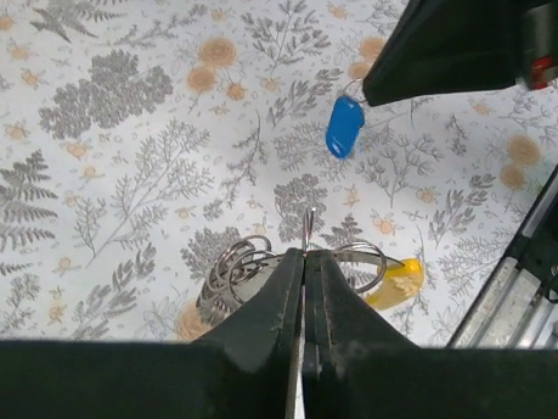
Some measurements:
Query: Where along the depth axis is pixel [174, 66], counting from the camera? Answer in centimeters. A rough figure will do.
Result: 51cm.
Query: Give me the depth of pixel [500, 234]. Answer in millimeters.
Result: 467mm.
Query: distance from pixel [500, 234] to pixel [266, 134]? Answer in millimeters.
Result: 259mm.
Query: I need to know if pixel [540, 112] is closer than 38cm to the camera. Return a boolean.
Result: False
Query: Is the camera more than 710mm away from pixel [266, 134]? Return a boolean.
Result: False
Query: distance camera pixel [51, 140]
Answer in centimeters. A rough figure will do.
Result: 46cm.
